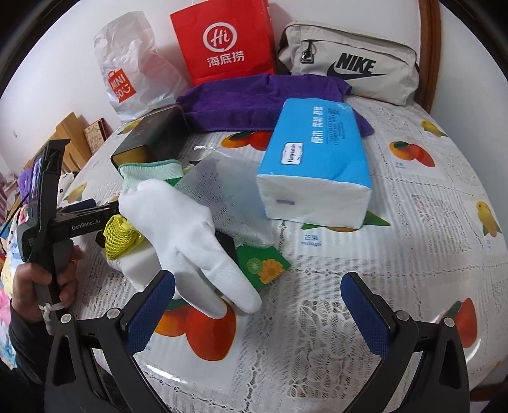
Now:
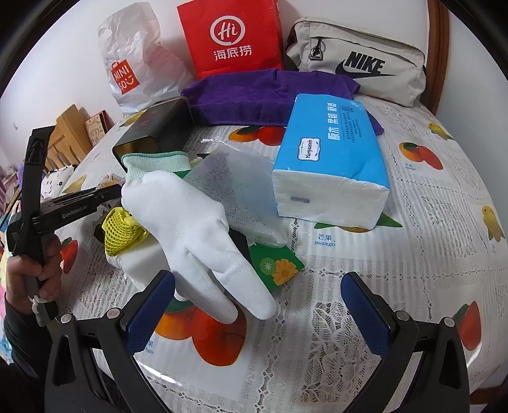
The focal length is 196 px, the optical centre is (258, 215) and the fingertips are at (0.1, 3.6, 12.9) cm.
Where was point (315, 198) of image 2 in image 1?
[300, 200]
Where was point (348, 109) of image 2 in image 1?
[334, 111]
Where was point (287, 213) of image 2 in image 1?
[275, 215]
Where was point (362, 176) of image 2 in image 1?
[343, 177]
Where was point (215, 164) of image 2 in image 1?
[205, 171]
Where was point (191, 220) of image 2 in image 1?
[181, 224]
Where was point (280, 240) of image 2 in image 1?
[266, 240]
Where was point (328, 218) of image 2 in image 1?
[314, 219]
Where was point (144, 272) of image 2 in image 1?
[141, 273]
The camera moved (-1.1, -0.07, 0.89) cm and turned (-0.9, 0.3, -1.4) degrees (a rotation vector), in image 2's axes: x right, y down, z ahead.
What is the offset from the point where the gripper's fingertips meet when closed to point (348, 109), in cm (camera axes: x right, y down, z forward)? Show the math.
In image 1: (334, 111)
Lens distortion: too large to triangulate
Estimated depth ≈ 17.0 cm
Right of the camera ≈ 9.6 cm
Down from the camera ≈ -11.4 cm
From the fingertips = (right, down, depth) - fingertips = (9.6, -11.4, 17.0) - (0.1, 3.6, 12.9) = (9.5, -15.0, 4.1) cm
Is that point where the fingertips would close? no
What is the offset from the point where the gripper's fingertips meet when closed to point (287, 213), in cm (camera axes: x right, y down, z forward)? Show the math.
In image 1: (275, 215)
Lens distortion: small
Corrected for the turn = (275, 215) rotated by (0.9, -0.3, 1.4) degrees = (274, 212)
Parallax in x = 274 - 287 = -13 px
Pixels from centre = 274 - 258 = 16 px
Depth = (focal length * move right - pixels from centre * move ahead) / parallax = (196 * (-1.1) - 16 * 0.89) / (-13) = (-215.6 - 14.24) / (-13) = -229.84 / (-13) = 17.7 cm
Right of the camera = (x - centre x) * depth / focal length = (287 - 258) * 17.7 / 196 = 2.6 cm
Down from the camera = (y - centre y) * depth / focal length = (213 - 215) * 17.7 / 196 = -0.2 cm
From the fingertips = (right, down, depth) - fingertips = (2.6, -0.2, 17.7) - (0.1, 3.6, 12.9) = (2.5, -3.8, 4.8) cm
Is that point where the fingertips would close? no
